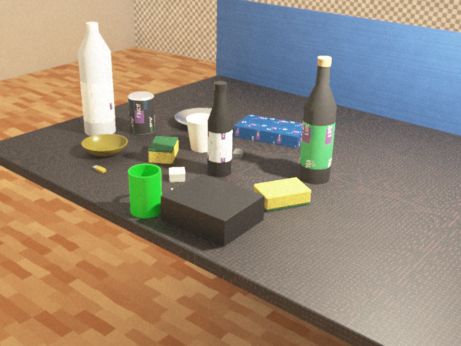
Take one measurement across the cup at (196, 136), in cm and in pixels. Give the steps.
Actual span ≈ 10.7 cm
Edges: (195, 151), (198, 114)
Span in the image = √((198 - 195)² + (151 - 114)²) = 37 px
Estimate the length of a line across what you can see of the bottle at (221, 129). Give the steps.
Actual span ≈ 5.7 cm
Edges: (207, 129), (231, 129)
Span in the image = 231 - 207 = 24 px
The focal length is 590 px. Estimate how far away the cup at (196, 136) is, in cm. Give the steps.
Distance from the camera = focal length × actual span / span in the image = 590 × 10.7 / 37 = 170.6 cm
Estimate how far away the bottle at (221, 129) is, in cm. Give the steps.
Distance from the camera = focal length × actual span / span in the image = 590 × 5.7 / 24 = 140.1 cm
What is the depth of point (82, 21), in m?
5.658
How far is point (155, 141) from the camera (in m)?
1.560
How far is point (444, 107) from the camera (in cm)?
175.6
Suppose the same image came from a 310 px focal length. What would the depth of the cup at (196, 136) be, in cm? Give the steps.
Distance from the camera = focal length × actual span / span in the image = 310 × 10.7 / 37 = 89.6 cm
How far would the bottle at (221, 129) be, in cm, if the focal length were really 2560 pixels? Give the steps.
Distance from the camera = focal length × actual span / span in the image = 2560 × 5.7 / 24 = 608.0 cm
